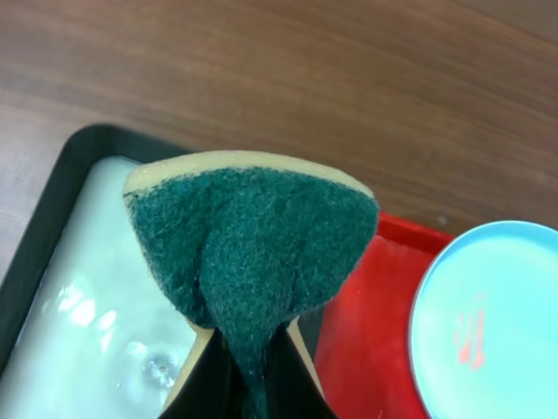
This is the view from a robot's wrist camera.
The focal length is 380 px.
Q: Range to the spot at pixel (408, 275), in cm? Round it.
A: about 31 cm
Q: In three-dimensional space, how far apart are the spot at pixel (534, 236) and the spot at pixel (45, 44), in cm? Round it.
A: about 42 cm
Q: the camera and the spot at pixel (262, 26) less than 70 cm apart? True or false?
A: true
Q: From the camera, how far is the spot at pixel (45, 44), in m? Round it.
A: about 0.28 m
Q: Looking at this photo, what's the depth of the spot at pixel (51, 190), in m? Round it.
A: about 0.22 m
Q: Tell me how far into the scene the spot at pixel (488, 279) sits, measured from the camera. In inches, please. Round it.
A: about 12 in
